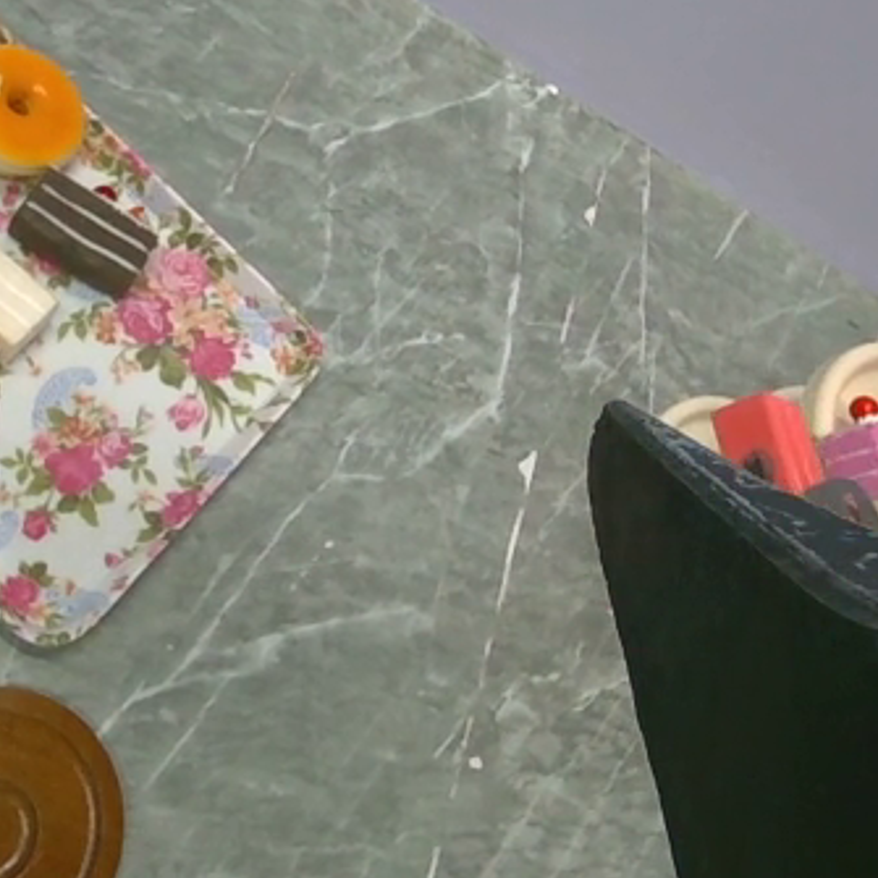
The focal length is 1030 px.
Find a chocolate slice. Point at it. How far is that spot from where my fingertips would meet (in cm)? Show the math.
Where the fingertips would meet: at (288, 419), depth ≈ 14.9 cm
Chocolate slice: at (61, 224), depth ≈ 49.5 cm
Forward = object depth - fingertip depth = 49.5 - 14.9 = 34.6 cm
Right of the fingertips ≈ -12.3 cm
Down from the fingertips ≈ -5.3 cm
Straight-line distance = sqrt(forward^2 + right^2 + down^2) = sqrt(34.6^2 + (-12.3)^2 + (-5.3)^2) = 37.1 cm
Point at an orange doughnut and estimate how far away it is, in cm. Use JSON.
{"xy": [14, 106], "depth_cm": 51.4}
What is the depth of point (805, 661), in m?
0.08
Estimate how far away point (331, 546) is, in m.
0.52
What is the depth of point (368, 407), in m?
0.56
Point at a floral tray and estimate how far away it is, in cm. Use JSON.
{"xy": [137, 402], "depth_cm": 50.2}
